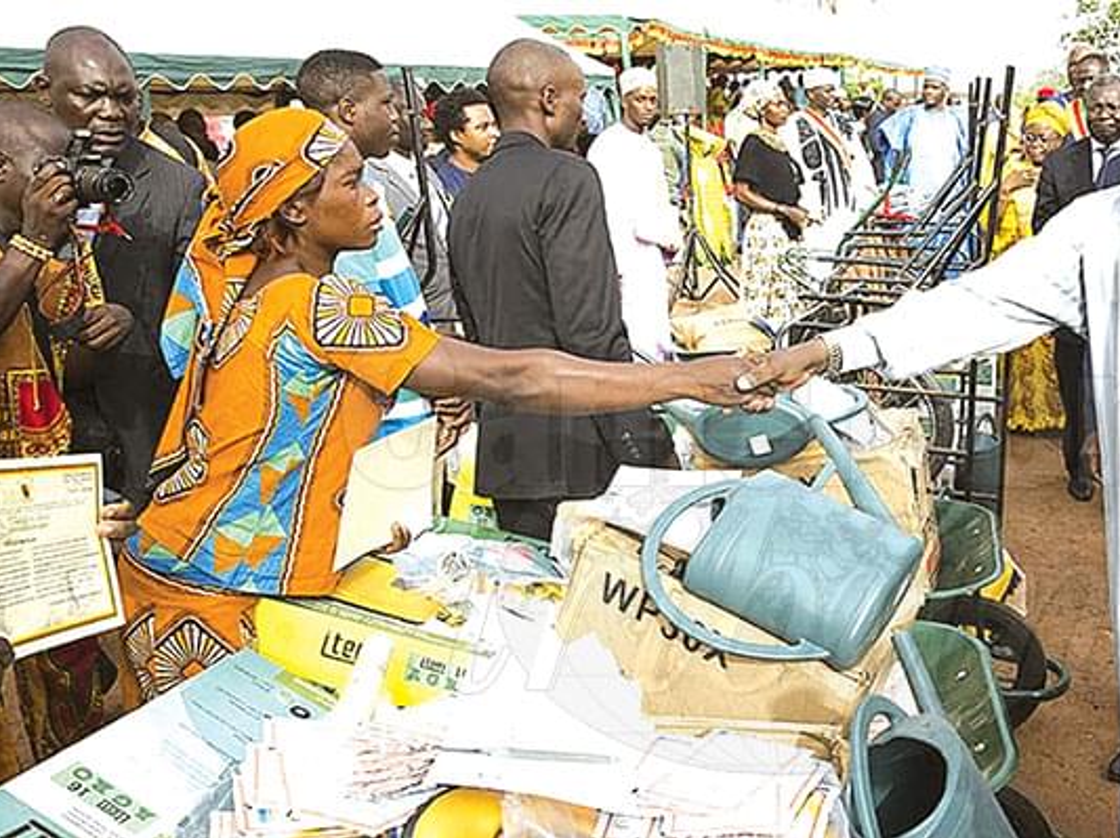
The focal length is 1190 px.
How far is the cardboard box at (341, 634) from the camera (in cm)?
188.7
